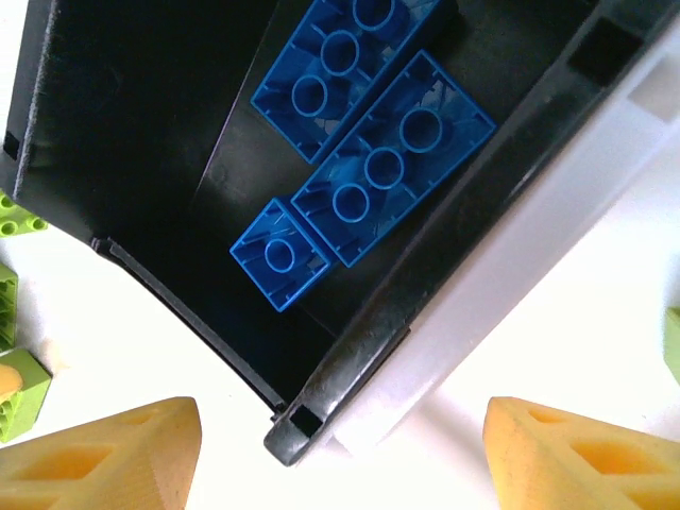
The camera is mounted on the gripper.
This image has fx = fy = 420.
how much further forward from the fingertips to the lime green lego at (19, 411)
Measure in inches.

Estimated 6 inches.

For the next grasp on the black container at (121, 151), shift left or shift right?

The answer is left.

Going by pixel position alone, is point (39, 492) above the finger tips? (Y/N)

N.

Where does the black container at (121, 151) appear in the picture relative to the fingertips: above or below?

In the picture, the black container at (121, 151) is above the fingertips.

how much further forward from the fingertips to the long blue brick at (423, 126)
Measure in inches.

2 inches in the pointing direction.

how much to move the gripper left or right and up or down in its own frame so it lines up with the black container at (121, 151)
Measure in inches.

It's 3 inches to the left and 2 inches up in the gripper's frame.

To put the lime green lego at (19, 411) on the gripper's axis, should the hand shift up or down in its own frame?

Go down.

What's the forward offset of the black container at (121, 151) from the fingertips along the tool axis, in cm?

Still 7 centimeters.

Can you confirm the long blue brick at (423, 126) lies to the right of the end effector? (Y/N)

Y

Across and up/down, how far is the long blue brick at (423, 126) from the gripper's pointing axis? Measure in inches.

The in-plane displacement from the gripper axis to the long blue brick at (423, 126) amounts to 1 inch to the right and 2 inches up.

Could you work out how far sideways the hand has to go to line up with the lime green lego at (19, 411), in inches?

I'd say 9 inches to the left.

